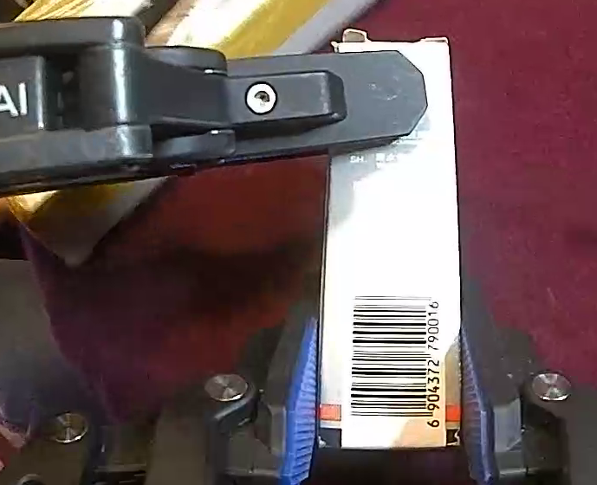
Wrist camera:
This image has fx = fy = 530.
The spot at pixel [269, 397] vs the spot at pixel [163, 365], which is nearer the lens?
The spot at pixel [269, 397]
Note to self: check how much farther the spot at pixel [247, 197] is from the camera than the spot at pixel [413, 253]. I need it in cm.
Approx. 8.9cm
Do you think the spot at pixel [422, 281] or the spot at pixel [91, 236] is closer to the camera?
The spot at pixel [422, 281]
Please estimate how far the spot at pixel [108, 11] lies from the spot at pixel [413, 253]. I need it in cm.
Approx. 27.0cm
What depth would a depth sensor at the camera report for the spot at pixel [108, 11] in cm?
Approx. 29.1cm
